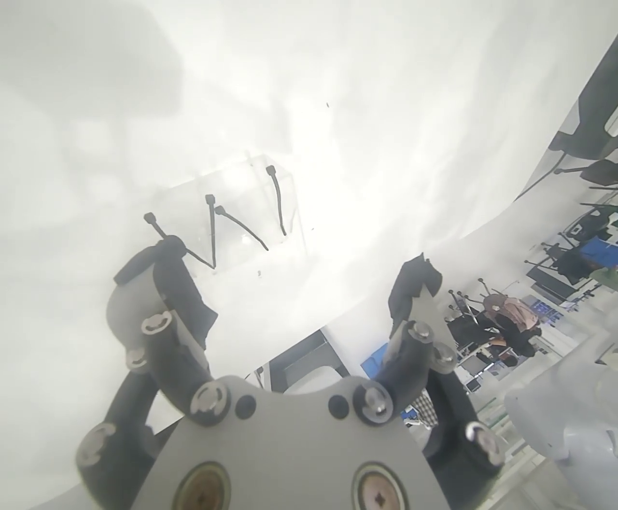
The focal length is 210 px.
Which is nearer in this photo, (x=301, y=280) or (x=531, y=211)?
(x=301, y=280)

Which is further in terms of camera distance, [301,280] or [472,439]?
[301,280]

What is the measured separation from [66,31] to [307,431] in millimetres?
182

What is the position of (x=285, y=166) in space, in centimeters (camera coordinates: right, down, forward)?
(-1.0, -7.2, 17.8)

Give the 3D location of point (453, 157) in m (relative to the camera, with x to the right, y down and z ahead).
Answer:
(0.193, -0.119, 0.267)

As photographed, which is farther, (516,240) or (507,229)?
(516,240)

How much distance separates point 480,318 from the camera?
312.6 cm

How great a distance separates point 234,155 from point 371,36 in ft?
0.412

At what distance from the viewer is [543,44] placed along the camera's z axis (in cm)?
22.1

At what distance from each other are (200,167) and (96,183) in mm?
60

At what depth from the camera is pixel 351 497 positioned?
0.148 feet

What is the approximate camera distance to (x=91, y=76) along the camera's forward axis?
0.347ft

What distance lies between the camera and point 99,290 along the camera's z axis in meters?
0.171

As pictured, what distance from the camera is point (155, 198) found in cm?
15.0

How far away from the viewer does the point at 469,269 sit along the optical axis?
2.873m

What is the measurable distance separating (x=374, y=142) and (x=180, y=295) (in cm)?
20.6

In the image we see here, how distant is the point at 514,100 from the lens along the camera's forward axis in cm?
25.2
